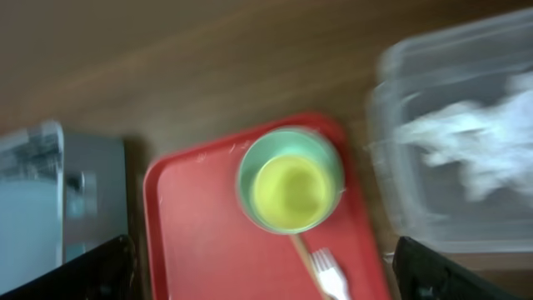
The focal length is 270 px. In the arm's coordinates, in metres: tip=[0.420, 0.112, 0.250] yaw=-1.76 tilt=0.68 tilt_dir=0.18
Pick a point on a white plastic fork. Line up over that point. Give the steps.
White plastic fork: pixel (330, 276)
Going straight down, the gripper lands at: (318, 219)
Gap right in the image ≈ 0.007 m
Gap up in the image ≈ -0.067 m
Image right, in the arm's axes = (cos(yaw), sin(yaw)) = (cos(-1.76), sin(-1.76)) = (-0.188, -0.982)
Image up, in the arm's axes = (-sin(yaw), cos(yaw)) = (0.982, -0.188)
Move = gap right * image right + gap up * image up = 0.007 * (-0.188, -0.982) + (-0.067) * (0.982, -0.188) = (-0.067, 0.006) m
Goal = tip + move = (0.420, 0.112) + (-0.067, 0.006) = (0.353, 0.118) m
Length of the move = sqrt((-0.067)^2 + 0.006^2) = 0.067 m
Already lined up (within 0.02 m)? 0.067 >= 0.02, so no
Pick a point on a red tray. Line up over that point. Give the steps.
Red tray: pixel (219, 259)
Going straight down, the gripper lands at: (318, 219)
Gap right in the image ≈ -0.140 m
Gap up in the image ≈ -0.058 m
Image right, in the arm's axes = (cos(yaw), sin(yaw)) = (cos(-1.76), sin(-1.76)) = (-0.188, -0.982)
Image up, in the arm's axes = (-sin(yaw), cos(yaw)) = (0.982, -0.188)
Move = gap right * image right + gap up * image up = -0.140 * (-0.188, -0.982) + (-0.058) * (0.982, -0.188) = (-0.031, 0.148) m
Goal = tip + move = (0.420, 0.112) + (-0.031, 0.148) = (0.389, 0.260) m
Length of the move = sqrt((-0.031)^2 + 0.148^2) = 0.151 m
Already lined up (within 0.02 m)? 0.151 >= 0.02, so no
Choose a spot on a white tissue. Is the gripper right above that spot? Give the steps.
White tissue: pixel (480, 137)
Going straight down, the gripper lands at: (318, 219)
Gap right in the image ≈ 0.162 m
Gap up in the image ≈ 0.083 m
Image right, in the arm's axes = (cos(yaw), sin(yaw)) = (cos(-1.76), sin(-1.76)) = (-0.188, -0.982)
Image up, in the arm's axes = (-sin(yaw), cos(yaw)) = (0.982, -0.188)
Move = gap right * image right + gap up * image up = 0.162 * (-0.188, -0.982) + 0.083 * (0.982, -0.188) = (0.051, -0.175) m
Goal = tip + move = (0.420, 0.112) + (0.051, -0.175) = (0.471, -0.063) m
Length of the move = sqrt(0.051^2 + (-0.175)^2) = 0.182 m
Lined up (within 0.02 m)? 0.182 >= 0.02, so no
